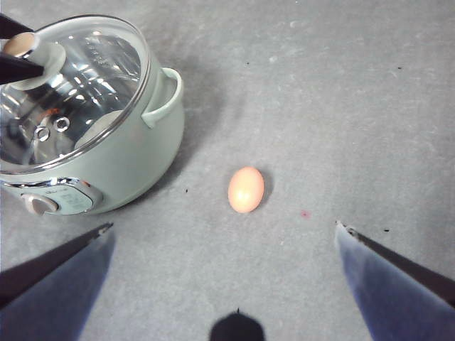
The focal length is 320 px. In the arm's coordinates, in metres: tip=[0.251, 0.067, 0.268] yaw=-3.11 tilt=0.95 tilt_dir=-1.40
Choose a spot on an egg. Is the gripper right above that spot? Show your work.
Egg: pixel (245, 191)
Spot straight below the gripper: (276, 326)
Error right in the image ≈ -0.023 m
Error up in the image ≈ 0.137 m
Image right, in the arm's axes = (cos(yaw), sin(yaw)) = (cos(-3.11), sin(-3.11)) = (-1.000, -0.032)
Image up, in the arm's axes = (-sin(yaw), cos(yaw)) = (0.032, -1.000)
Move = error right · image right + error up · image up = -0.023 · (-1.000, -0.032) + 0.137 · (0.032, -1.000) = (0.027, -0.136) m
Target = tip + move = (0.251, 0.067) + (0.027, -0.136) = (0.278, -0.069) m
Length of the move = √(0.027² + (-0.136)²) = 0.139 m
Lined up (within 0.02 m)? 0.139 ≥ 0.02, so no
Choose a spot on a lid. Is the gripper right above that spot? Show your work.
Lid: pixel (59, 113)
Spot straight below the gripper: (276, 326)
Error right in the image ≈ -0.281 m
Error up in the image ≈ 0.268 m
Image right, in the arm's axes = (cos(yaw), sin(yaw)) = (cos(-3.11), sin(-3.11)) = (-1.000, -0.032)
Image up, in the arm's axes = (-sin(yaw), cos(yaw)) = (0.032, -1.000)
Move = error right · image right + error up · image up = -0.281 · (-1.000, -0.032) + 0.268 · (0.032, -1.000) = (0.290, -0.259) m
Target = tip + move = (0.251, 0.067) + (0.290, -0.259) = (0.541, -0.192) m
Length of the move = √(0.290² + (-0.259)²) = 0.389 m
Lined up (within 0.02 m)? 0.389 ≥ 0.02, so no
